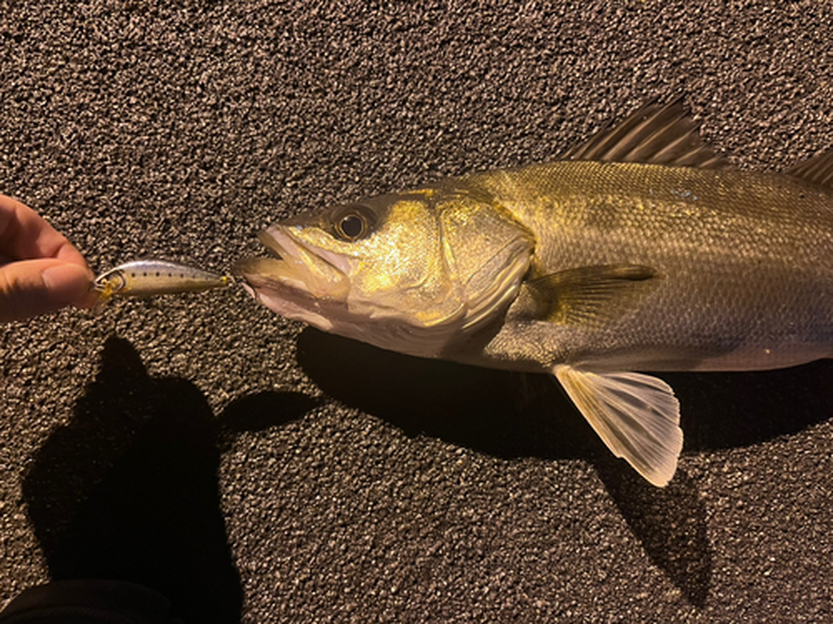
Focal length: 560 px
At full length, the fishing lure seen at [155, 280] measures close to 0.070 m.
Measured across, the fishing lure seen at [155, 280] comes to 0.017 m.
